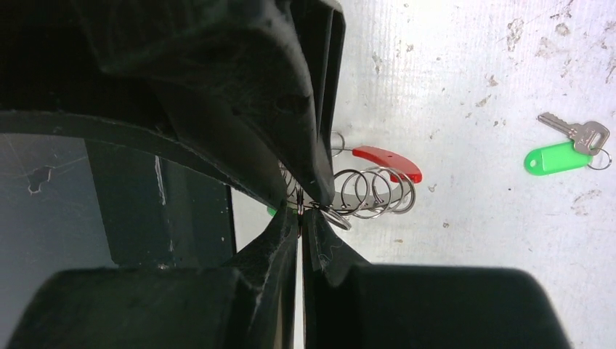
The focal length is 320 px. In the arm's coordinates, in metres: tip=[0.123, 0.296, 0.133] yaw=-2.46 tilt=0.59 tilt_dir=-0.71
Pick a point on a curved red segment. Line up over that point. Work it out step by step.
Curved red segment: pixel (381, 156)
Spot straight below the gripper: (319, 152)
Gap right in the image ≈ 0.051 m
Gap up in the image ≈ 0.000 m
Image right, in the arm's axes = (cos(yaw), sin(yaw)) = (cos(-2.46), sin(-2.46)) = (-0.777, -0.630)
Image up, in the arm's axes = (-sin(yaw), cos(yaw)) = (0.630, -0.777)
Move = gap right · image right + gap up · image up = 0.051 · (-0.777, -0.630) + 0.000 · (0.630, -0.777) = (-0.040, -0.032) m
Goal = tip + move = (0.123, 0.296) + (-0.040, -0.032) = (0.083, 0.264) m
Distance to move = √((-0.040)² + (-0.032)²) = 0.051 m
Lined up before moving (within 0.02 m)? 0.051 ≥ 0.02, so no
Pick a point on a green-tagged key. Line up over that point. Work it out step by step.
Green-tagged key: pixel (553, 159)
Spot straight below the gripper: (319, 152)
Gap right in the image ≈ 0.187 m
Gap up in the image ≈ 0.000 m
Image right, in the arm's axes = (cos(yaw), sin(yaw)) = (cos(-2.46), sin(-2.46)) = (-0.777, -0.630)
Image up, in the arm's axes = (-sin(yaw), cos(yaw)) = (0.630, -0.777)
Move = gap right · image right + gap up · image up = 0.187 · (-0.777, -0.630) + 0.000 · (0.630, -0.777) = (-0.145, -0.118) m
Goal = tip + move = (0.123, 0.296) + (-0.145, -0.118) = (-0.022, 0.178) m
Distance to move = √((-0.145)² + (-0.118)²) = 0.187 m
Lined up before moving (within 0.02 m)? 0.187 ≥ 0.02, so no
